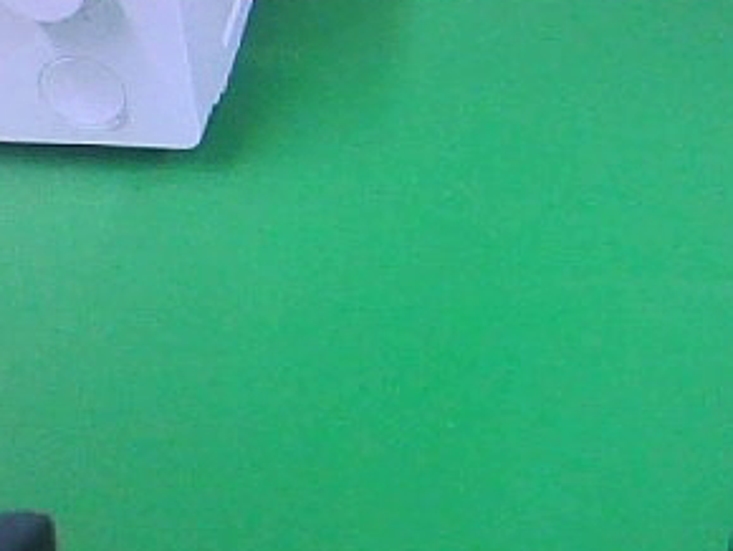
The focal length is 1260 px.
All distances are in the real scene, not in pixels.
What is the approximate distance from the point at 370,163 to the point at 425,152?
25mm

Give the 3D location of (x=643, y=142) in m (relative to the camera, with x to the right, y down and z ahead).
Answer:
(0.121, -0.058, 0.548)

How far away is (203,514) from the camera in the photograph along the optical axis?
42.2cm

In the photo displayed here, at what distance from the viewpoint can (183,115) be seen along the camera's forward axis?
51.8 centimetres

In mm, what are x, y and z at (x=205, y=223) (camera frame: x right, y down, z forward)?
(-66, -21, 521)

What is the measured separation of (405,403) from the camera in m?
0.45

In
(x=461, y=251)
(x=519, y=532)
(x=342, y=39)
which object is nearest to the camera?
(x=519, y=532)

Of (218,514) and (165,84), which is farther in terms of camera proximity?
(165,84)

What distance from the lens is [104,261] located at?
50.7 centimetres

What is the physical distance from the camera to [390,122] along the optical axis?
56.3 centimetres

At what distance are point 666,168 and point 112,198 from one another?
235 mm

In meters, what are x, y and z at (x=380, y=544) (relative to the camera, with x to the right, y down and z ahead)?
(0.005, 0.088, 0.411)

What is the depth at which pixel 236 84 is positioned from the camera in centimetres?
58.5

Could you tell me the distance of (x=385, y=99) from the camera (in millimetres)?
574

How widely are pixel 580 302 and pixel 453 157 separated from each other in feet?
0.32

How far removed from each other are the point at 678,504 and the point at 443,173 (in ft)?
0.60

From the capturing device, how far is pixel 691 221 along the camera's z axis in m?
0.51

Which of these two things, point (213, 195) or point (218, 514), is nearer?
point (218, 514)

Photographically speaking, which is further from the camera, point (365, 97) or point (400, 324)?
point (365, 97)

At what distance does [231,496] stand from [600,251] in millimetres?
179

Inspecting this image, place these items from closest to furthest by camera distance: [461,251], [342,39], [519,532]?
[519,532]
[461,251]
[342,39]

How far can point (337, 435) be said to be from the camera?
0.44 metres

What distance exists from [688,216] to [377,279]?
0.13 m
